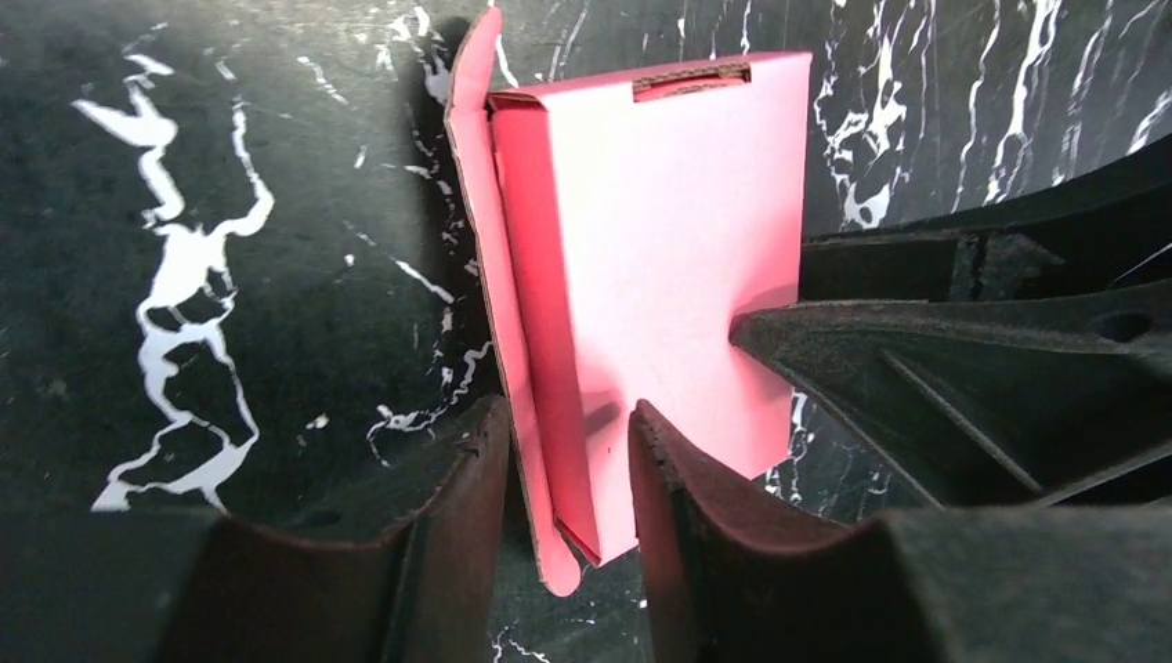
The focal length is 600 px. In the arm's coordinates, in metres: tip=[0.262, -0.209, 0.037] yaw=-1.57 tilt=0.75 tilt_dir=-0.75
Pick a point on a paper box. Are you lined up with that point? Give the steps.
Paper box: at (632, 169)
Going straight down, the gripper lands at: (565, 408)
Error right in the picture ≈ 0.012 m
Error up in the picture ≈ 0.057 m
Picture right, in the arm's axes = (cos(yaw), sin(yaw)) = (cos(-1.57), sin(-1.57)) = (0.001, -1.000)
Picture up, in the arm's axes = (-sin(yaw), cos(yaw)) = (1.000, 0.001)
Move = error right · picture right + error up · picture up = 0.012 · (0.001, -1.000) + 0.057 · (1.000, 0.001) = (0.057, -0.012) m
New position = tip + move = (0.262, -0.209) + (0.057, -0.012) = (0.319, -0.221) m
Length of the move = √(0.057² + (-0.012)²) = 0.058 m
Lined up (within 0.02 m)? 0.058 ≥ 0.02, so no
